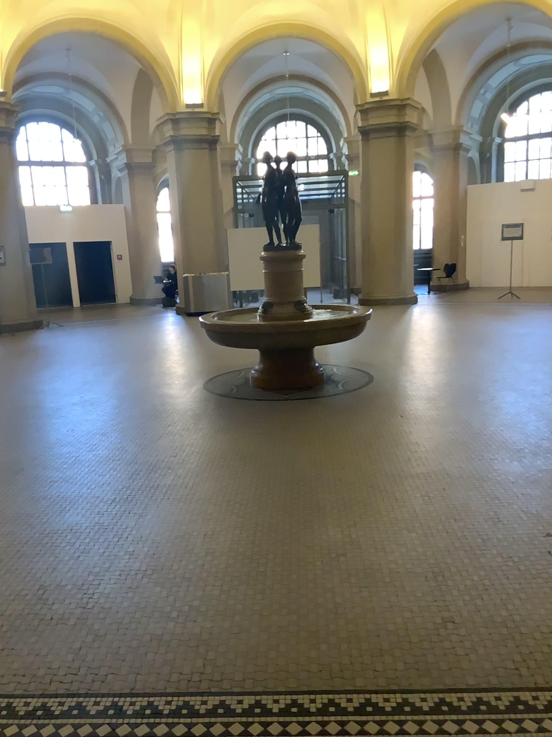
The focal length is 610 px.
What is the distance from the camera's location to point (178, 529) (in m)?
3.39

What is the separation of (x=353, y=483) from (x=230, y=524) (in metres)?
0.91

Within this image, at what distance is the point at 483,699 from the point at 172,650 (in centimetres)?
114

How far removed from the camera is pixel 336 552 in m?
3.06

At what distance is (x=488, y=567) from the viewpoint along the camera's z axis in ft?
9.30

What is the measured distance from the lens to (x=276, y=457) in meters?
4.48

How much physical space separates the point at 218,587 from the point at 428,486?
1608mm

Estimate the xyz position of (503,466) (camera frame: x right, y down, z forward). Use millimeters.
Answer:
(1523, 706, 4070)

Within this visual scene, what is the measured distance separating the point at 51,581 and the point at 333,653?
142 centimetres

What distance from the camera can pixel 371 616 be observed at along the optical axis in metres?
2.52

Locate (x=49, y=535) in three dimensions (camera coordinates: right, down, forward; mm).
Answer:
(-1252, 969, 3383)

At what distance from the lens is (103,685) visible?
2.18m

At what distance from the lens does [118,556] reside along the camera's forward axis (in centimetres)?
312

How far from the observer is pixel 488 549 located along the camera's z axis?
2.99 meters

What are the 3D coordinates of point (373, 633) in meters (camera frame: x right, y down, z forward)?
(0.39, 1.08, 2.41)

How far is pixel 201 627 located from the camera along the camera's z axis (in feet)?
8.19
